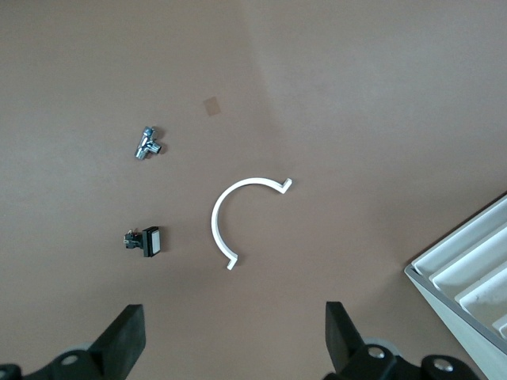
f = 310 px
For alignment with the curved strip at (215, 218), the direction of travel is left.
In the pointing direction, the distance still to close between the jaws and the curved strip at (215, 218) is 40 centimetres.
